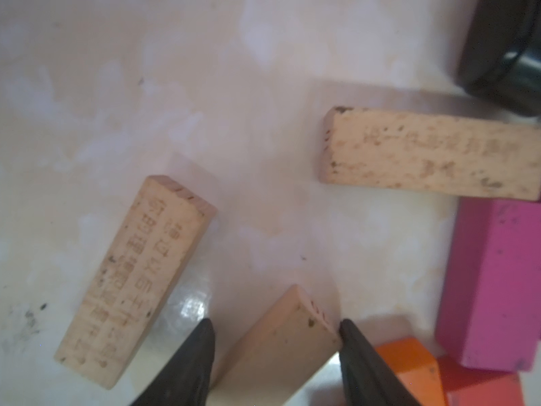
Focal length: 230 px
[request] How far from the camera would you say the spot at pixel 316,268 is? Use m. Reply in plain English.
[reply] Around 0.096 meters.
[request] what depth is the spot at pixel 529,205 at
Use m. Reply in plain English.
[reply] It's about 0.077 meters away.
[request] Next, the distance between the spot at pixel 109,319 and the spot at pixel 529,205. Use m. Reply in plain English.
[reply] It's about 0.156 meters.
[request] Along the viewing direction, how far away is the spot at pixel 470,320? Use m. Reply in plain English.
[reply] That's 0.082 meters.
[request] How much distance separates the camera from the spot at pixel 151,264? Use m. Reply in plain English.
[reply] It's about 0.083 meters away.
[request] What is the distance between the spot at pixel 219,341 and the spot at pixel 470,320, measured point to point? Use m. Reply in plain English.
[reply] 0.099 meters
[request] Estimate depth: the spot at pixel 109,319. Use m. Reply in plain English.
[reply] The depth is 0.086 meters.
